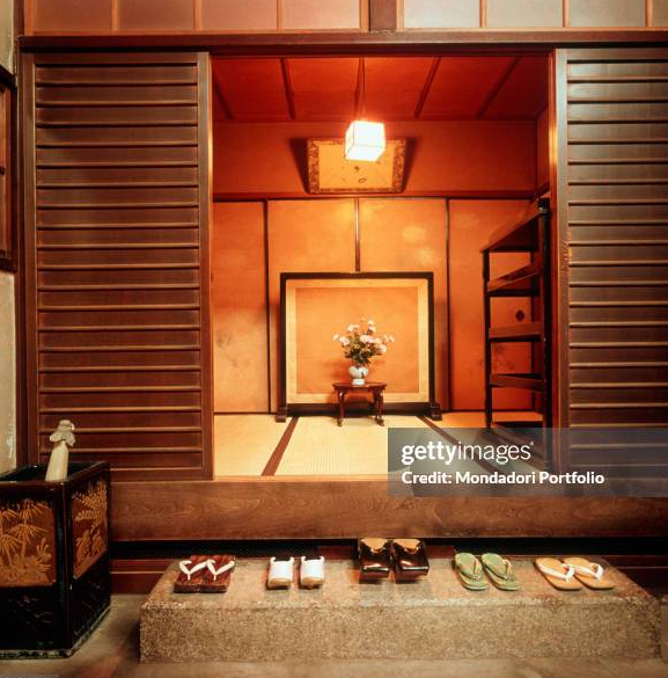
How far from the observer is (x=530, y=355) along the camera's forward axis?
5193 mm

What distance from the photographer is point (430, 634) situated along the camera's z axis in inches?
76.6

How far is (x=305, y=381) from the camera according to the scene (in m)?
4.98

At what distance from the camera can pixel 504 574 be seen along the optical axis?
2067 millimetres

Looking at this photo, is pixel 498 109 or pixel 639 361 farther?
pixel 498 109

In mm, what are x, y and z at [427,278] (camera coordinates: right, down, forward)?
(961, -616, 4990)

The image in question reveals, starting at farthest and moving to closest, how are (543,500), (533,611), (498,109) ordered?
(498,109) → (543,500) → (533,611)

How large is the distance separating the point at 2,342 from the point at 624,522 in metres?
3.14

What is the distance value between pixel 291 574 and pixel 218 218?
4049 millimetres

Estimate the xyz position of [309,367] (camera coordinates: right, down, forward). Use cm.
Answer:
(-25, 30, 501)

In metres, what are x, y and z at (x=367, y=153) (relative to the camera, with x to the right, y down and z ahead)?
(0.28, -1.55, 4.09)

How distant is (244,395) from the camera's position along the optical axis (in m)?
5.21

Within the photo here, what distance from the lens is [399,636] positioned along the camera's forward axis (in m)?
1.94

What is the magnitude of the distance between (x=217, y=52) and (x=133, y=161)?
2.30 ft

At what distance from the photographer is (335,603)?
76.3 inches

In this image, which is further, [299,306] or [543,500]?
[299,306]

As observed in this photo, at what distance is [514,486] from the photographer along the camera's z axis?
7.90 feet

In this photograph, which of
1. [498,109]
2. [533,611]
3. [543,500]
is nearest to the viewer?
[533,611]

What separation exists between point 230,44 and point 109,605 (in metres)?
2.79

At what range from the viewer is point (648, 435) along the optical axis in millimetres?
2444

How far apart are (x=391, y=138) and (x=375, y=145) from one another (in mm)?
1171

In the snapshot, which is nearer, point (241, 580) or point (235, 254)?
point (241, 580)

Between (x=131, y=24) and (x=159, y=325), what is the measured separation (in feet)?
4.95
